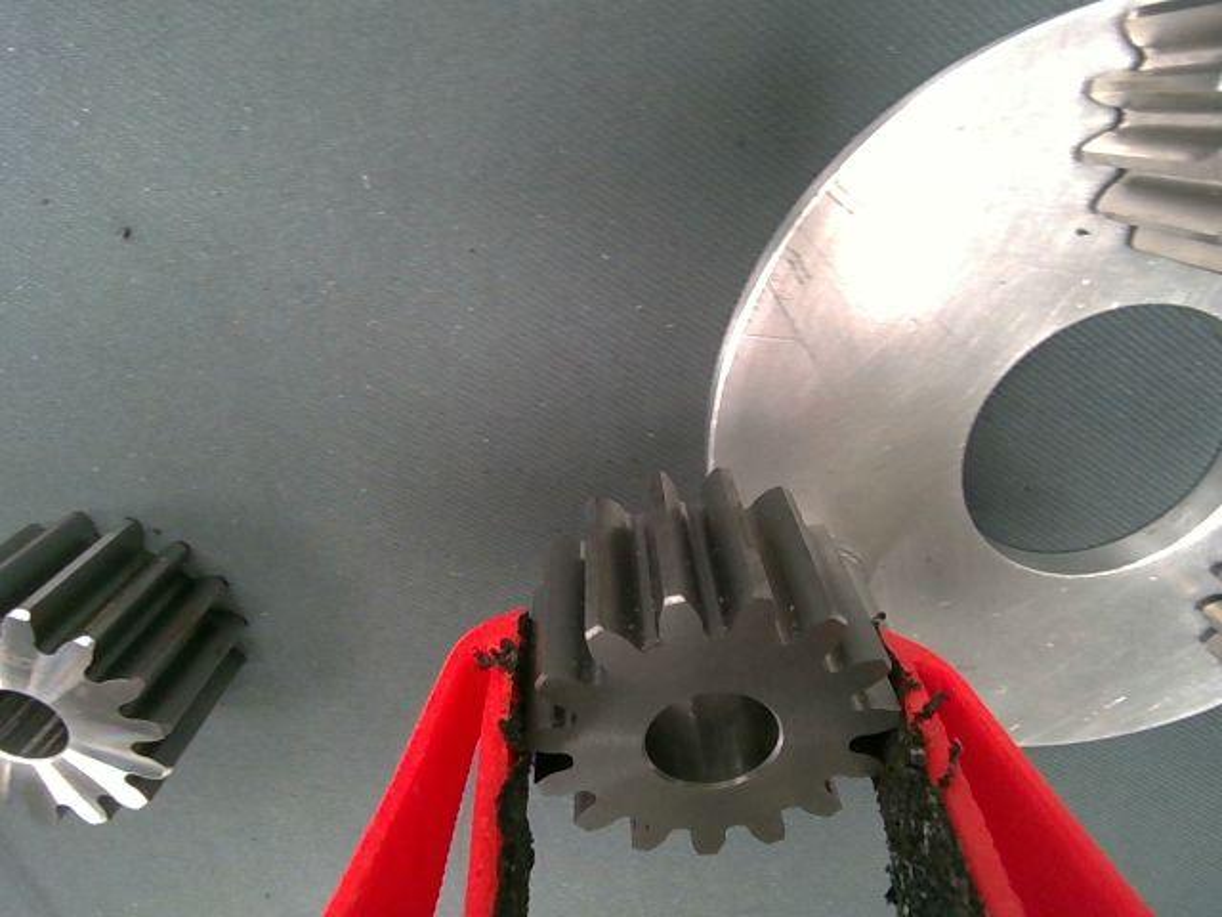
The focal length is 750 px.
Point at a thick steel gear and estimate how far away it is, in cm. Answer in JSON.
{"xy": [711, 658], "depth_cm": 7.6}
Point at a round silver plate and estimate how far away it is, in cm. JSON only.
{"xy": [948, 247], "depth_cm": 11.3}
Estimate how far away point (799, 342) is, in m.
0.121
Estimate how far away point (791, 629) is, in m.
0.077
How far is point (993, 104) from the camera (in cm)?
10.4
